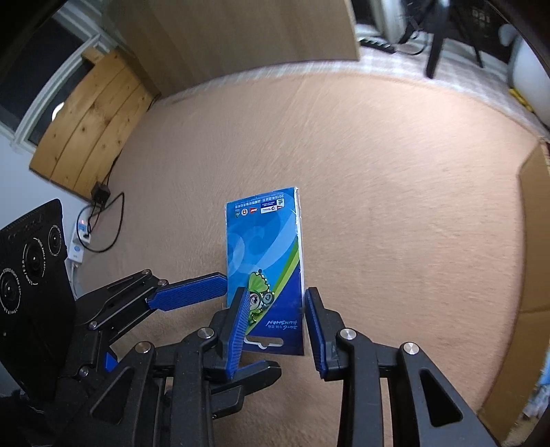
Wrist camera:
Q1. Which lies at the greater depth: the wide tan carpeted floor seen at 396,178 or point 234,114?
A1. Looks like point 234,114.

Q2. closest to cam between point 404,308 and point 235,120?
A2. Point 404,308 is closer to the camera.

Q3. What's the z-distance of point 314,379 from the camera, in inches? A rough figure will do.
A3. Estimated at 5 inches.

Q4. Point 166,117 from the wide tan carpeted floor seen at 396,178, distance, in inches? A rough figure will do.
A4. Roughly 19 inches in a straight line.

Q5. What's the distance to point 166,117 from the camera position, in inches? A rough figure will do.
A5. Looks like 15 inches.

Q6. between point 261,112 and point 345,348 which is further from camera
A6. Point 261,112 lies farther out.

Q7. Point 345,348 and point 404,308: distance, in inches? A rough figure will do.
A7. It's about 3 inches.

